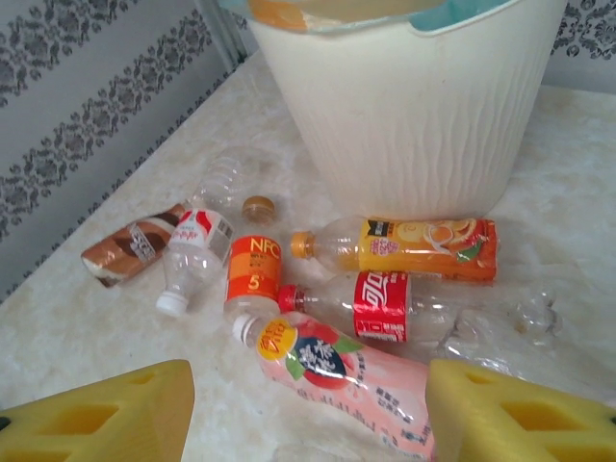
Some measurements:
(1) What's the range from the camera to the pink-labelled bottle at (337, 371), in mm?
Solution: 303 mm from the camera.
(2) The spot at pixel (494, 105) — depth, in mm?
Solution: Roughly 271 mm from the viewpoint.
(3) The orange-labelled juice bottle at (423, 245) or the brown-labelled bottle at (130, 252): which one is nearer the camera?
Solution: It's the orange-labelled juice bottle.
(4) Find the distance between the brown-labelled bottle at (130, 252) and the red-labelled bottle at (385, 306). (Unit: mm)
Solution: Close to 322 mm.
